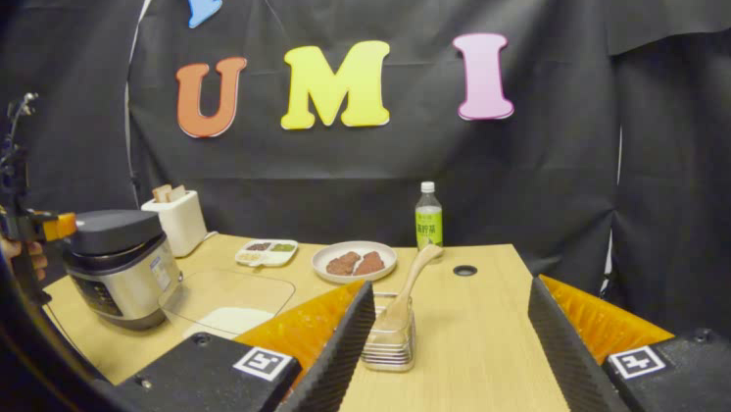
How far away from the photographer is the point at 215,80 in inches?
38.20

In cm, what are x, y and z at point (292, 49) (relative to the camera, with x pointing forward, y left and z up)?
(92.3, 27.5, 56.6)

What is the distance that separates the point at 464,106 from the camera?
859mm

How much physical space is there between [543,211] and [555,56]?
583 millimetres

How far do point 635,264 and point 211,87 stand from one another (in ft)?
5.22

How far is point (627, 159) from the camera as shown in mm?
724

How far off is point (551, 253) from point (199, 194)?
1.27 m

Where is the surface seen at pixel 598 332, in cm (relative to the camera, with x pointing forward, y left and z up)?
(8.4, -7.9, -5.7)

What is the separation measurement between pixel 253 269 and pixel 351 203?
0.40 m

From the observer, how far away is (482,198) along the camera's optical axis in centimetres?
93.6

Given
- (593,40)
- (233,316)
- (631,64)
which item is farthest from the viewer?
(593,40)

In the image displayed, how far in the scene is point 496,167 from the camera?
2.953ft

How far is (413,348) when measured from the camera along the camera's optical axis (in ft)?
1.38

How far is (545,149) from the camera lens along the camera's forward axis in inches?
33.64

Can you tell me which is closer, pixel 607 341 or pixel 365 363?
pixel 607 341

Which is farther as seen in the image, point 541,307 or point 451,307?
point 451,307

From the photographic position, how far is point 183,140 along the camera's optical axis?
1.03m

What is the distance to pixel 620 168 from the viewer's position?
768 millimetres

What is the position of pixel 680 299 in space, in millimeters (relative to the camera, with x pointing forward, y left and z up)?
(505, -811, -354)

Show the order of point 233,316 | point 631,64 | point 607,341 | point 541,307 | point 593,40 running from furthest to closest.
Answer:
1. point 593,40
2. point 631,64
3. point 233,316
4. point 541,307
5. point 607,341

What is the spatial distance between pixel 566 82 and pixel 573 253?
26.36 inches

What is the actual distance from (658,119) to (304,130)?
3.549 ft
